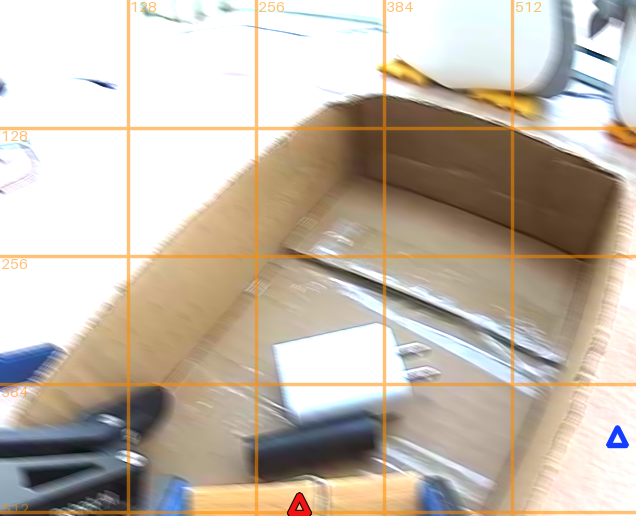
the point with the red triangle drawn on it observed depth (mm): 99
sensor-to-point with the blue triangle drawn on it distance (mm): 176
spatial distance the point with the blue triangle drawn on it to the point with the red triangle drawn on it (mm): 165
